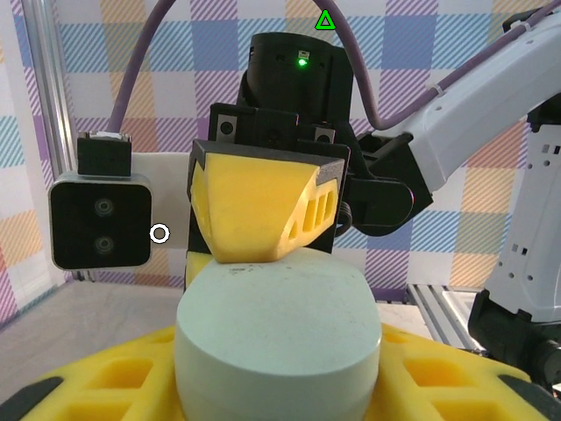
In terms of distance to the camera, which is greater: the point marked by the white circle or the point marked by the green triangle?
the point marked by the green triangle
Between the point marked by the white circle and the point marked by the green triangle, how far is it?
57.5 cm
